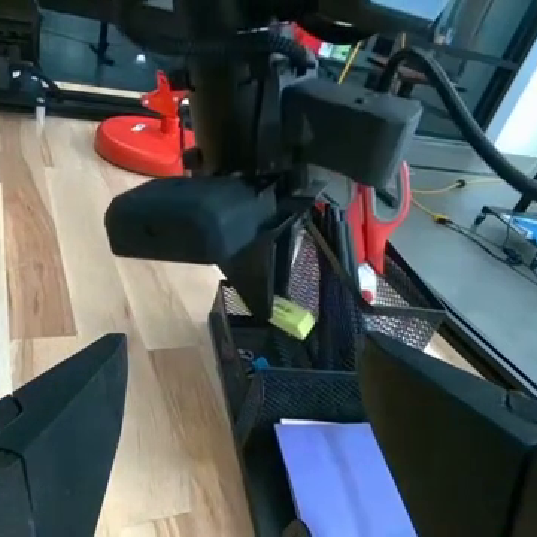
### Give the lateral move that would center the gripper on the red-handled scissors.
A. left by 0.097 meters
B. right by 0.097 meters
B

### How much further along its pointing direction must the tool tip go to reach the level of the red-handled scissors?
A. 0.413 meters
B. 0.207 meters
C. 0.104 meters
B

